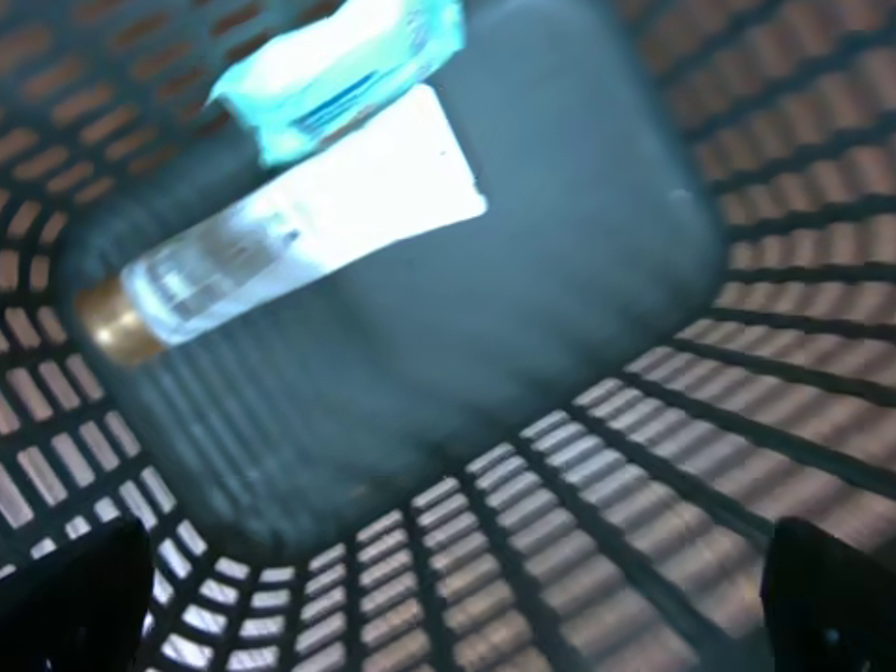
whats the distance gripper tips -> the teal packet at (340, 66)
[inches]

10.1

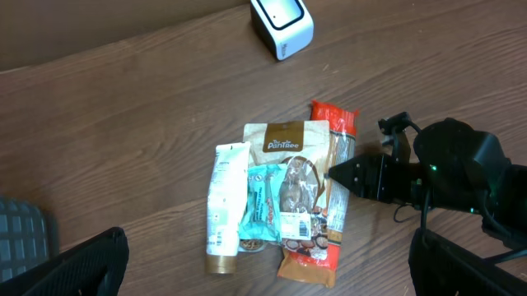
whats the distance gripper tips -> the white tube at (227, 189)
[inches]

14.2

